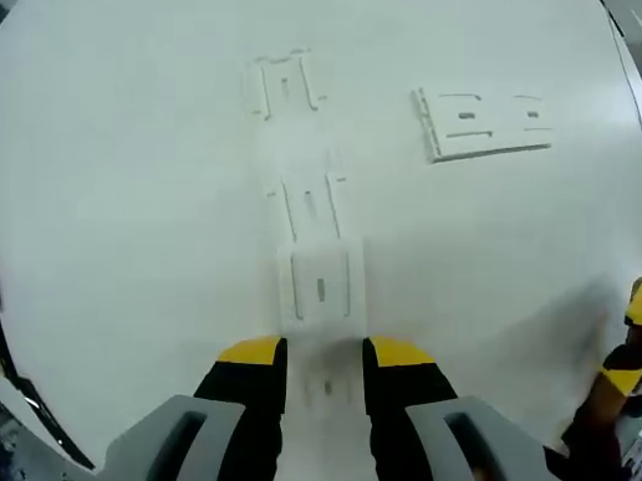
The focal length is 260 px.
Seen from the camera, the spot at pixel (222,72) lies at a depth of 5.6 in.
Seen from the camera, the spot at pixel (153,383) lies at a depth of 6.5 in.
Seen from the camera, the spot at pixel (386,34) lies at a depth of 5.5 in.
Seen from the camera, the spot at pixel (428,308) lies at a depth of 6.0 in.
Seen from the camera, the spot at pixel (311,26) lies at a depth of 5.5 in.
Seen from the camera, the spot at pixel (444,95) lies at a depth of 5.5 in.
